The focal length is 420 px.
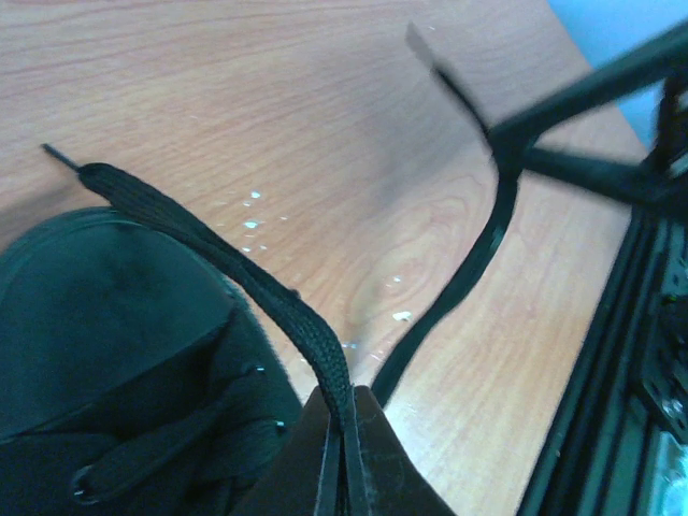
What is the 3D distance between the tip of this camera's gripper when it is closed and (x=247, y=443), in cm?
3.1

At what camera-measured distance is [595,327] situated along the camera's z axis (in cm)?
32.0

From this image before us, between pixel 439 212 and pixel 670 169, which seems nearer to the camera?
pixel 670 169

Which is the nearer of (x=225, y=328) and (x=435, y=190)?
(x=225, y=328)

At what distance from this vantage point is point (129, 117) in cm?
17.5

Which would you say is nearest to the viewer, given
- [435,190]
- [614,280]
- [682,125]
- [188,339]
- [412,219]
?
[188,339]

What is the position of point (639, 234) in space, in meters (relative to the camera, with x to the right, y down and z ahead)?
(0.304, -0.026, 0.423)

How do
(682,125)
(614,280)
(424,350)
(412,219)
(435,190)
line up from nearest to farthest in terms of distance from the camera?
(682,125)
(424,350)
(412,219)
(435,190)
(614,280)

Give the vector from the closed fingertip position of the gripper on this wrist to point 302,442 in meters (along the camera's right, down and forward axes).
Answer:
(-0.007, -0.006, -0.030)

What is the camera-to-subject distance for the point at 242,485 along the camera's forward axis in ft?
0.34

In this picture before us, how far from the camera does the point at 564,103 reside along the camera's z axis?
0.484 feet

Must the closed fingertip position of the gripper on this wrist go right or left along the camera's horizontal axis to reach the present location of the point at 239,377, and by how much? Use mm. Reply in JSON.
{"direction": "left", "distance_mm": 29}

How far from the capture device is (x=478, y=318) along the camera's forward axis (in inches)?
9.84

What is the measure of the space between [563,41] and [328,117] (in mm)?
410

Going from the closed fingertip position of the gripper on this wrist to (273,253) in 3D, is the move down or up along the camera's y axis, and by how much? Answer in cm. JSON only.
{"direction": "up", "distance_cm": 3.8}

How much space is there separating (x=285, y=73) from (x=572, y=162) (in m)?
0.15

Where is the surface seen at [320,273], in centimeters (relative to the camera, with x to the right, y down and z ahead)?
(-0.9, 0.6, 20.0)

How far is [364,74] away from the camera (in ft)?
0.88

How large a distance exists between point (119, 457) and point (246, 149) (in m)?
0.14

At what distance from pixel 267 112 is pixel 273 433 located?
0.528ft

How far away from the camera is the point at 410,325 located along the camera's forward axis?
21.9 cm

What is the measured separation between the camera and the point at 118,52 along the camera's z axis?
0.18 m

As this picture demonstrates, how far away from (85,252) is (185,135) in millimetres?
89

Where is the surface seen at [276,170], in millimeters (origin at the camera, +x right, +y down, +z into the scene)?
(-31, -44, 206)

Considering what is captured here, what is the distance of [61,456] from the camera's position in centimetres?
9.6

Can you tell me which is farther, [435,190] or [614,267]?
[614,267]

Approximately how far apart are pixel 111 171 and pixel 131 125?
0.03m
